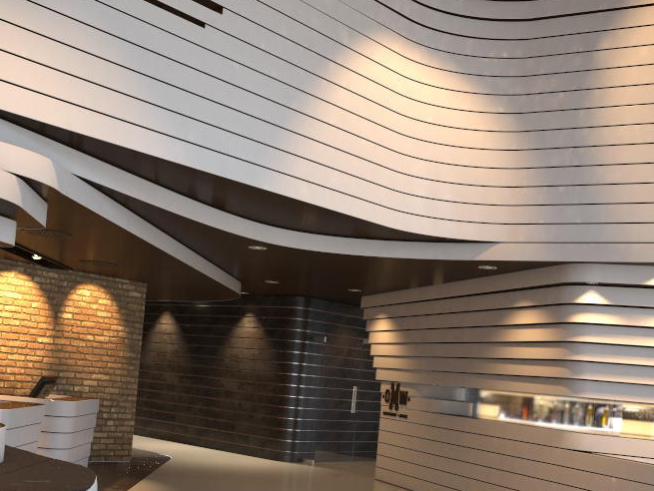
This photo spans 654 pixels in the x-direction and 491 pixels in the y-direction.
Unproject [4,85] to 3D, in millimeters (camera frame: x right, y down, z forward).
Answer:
(-1973, -974, 5465)

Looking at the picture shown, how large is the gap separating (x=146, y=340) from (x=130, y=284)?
4536mm

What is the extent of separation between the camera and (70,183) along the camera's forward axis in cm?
618

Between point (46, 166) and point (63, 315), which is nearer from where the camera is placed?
point (46, 166)

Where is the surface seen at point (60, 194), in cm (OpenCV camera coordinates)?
(-184, -35, 609)

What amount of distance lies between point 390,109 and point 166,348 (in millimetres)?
8988

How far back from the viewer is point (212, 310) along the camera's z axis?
1543 centimetres

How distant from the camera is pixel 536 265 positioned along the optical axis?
8868 mm

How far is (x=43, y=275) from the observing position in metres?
11.2

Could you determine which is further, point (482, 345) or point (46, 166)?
point (482, 345)

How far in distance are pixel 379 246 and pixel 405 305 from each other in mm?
3133

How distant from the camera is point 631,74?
27.7ft

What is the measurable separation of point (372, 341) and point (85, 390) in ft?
13.9

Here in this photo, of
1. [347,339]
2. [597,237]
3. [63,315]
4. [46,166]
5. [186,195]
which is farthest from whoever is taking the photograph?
[347,339]

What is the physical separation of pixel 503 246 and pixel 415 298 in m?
3.14

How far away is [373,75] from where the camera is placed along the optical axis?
27.1 feet

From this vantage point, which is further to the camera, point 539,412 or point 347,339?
point 347,339

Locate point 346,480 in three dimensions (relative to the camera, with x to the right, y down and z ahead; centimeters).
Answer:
(29, 329, 1210)

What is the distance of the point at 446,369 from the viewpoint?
11.0m

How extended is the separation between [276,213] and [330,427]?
6.44 m

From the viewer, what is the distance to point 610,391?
8.74m

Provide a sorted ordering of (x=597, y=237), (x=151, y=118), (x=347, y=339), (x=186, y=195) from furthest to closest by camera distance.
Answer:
(x=347, y=339)
(x=597, y=237)
(x=186, y=195)
(x=151, y=118)

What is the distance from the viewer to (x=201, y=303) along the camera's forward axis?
1566 centimetres
